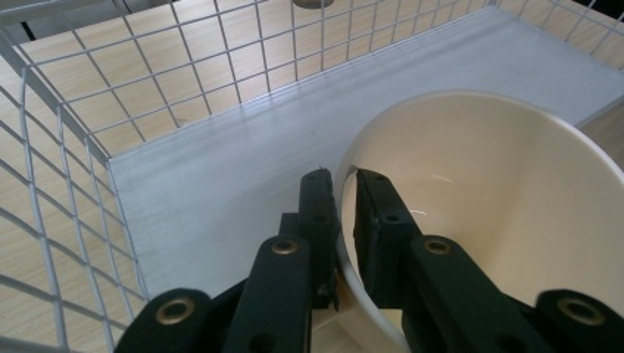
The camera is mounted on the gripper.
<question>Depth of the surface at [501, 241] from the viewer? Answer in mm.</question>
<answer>About 167 millimetres.</answer>
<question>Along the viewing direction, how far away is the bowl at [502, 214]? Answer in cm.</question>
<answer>About 16.8 centimetres.</answer>
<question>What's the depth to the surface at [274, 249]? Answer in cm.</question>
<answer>About 7.1 centimetres.</answer>
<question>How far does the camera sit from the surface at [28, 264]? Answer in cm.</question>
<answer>About 19.3 centimetres.</answer>
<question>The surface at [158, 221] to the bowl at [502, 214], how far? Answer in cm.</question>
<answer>About 19.6 centimetres.</answer>
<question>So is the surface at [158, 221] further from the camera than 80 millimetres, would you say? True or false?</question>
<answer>True.</answer>
